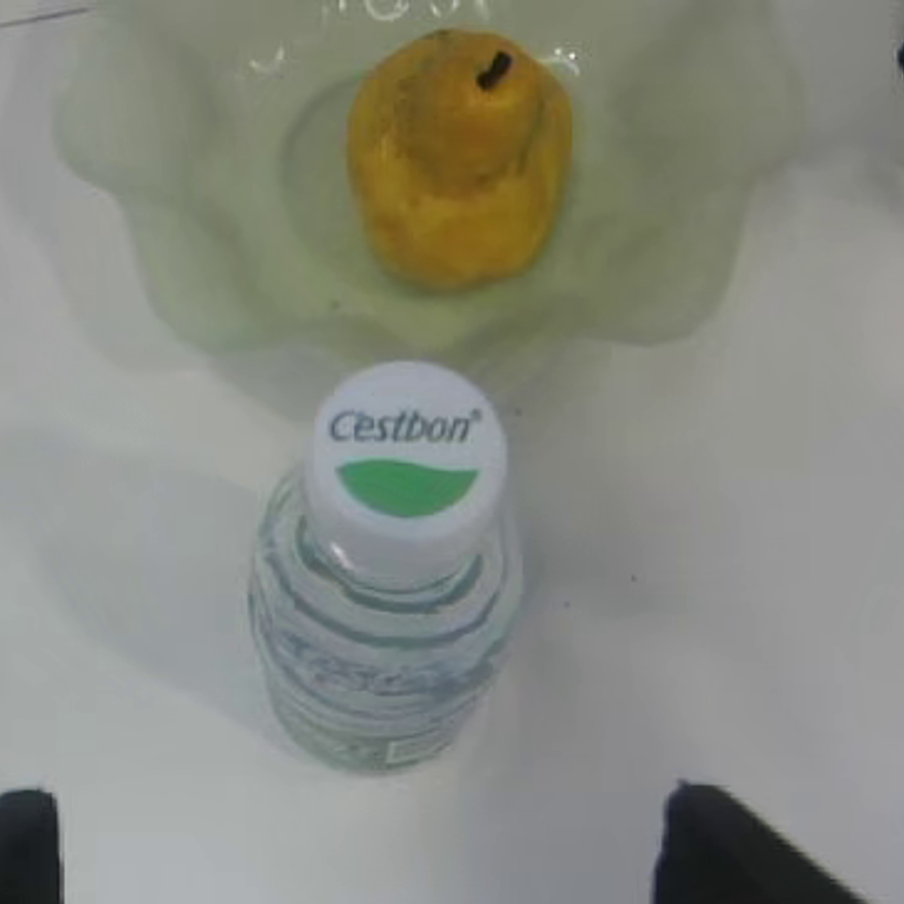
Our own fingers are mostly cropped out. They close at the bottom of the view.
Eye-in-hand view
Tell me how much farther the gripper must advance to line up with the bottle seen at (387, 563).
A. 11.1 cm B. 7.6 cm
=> B
